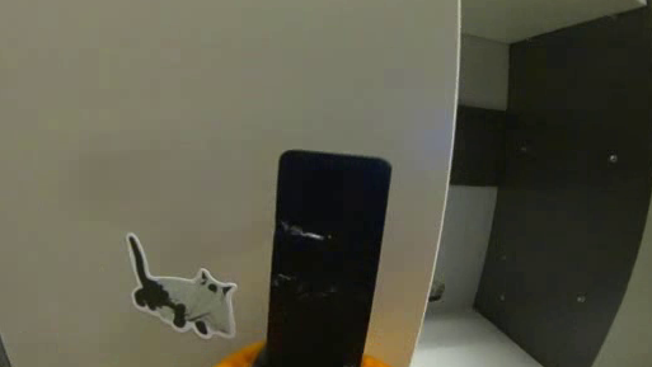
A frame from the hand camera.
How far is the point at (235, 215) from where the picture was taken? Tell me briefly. The camera sees the point at (235, 215) at a depth of 16.6 cm.
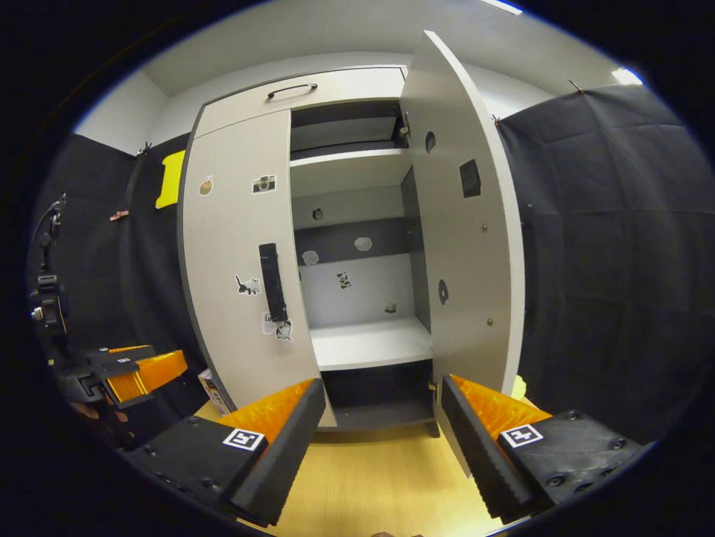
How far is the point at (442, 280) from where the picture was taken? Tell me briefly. The camera sees the point at (442, 280) at a depth of 33.7 cm.
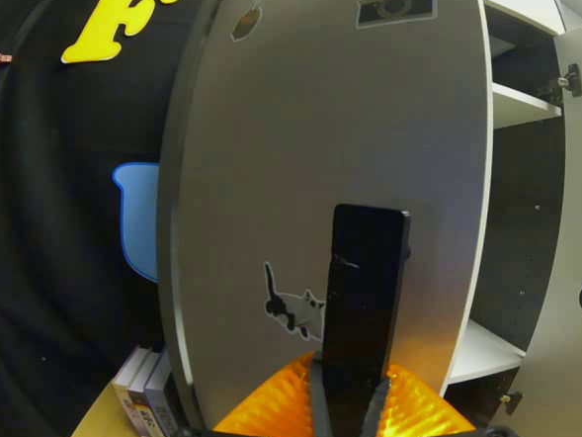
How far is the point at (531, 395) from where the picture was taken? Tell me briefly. The camera sees the point at (531, 395) at a depth of 30.6 cm.
